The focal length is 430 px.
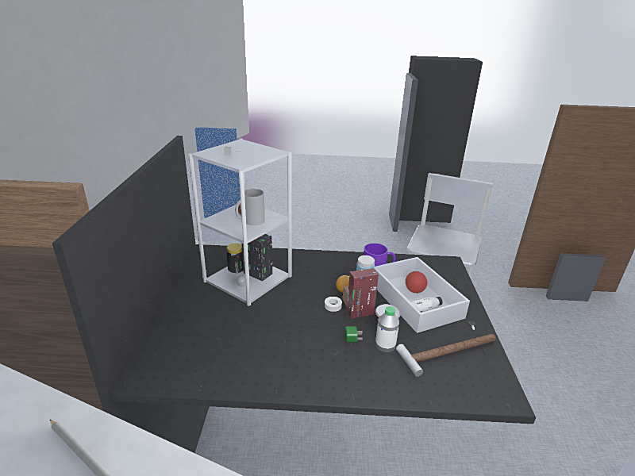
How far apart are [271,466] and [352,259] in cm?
103.3

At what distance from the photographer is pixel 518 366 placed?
257.1cm

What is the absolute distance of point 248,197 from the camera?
4.761 feet

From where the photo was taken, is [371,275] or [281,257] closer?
[371,275]

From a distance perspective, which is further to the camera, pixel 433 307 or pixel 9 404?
pixel 433 307

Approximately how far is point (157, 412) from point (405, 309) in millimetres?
940

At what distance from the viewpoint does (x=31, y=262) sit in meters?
1.466

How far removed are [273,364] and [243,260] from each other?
48.8 cm

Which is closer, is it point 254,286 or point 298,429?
point 254,286

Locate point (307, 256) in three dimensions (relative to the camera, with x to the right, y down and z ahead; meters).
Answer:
(-0.041, 0.078, 1.815)

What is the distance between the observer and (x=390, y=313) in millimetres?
1287

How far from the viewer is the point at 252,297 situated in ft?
5.054

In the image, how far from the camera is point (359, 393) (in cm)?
119.7

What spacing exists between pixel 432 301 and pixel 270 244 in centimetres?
61.0

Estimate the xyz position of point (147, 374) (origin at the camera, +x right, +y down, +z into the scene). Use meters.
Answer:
(-0.482, 0.388, 1.231)

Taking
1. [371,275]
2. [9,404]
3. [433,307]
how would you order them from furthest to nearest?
[433,307], [371,275], [9,404]

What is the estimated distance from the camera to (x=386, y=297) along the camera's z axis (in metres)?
1.563

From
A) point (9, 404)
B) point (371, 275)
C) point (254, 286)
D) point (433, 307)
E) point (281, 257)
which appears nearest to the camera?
point (9, 404)

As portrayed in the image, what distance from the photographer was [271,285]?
63.45 inches

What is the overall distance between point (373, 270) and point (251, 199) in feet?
1.541

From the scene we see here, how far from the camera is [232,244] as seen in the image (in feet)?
5.442

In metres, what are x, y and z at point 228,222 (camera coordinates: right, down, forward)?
(-0.311, -0.054, 1.514)

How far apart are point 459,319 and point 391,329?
0.324 metres
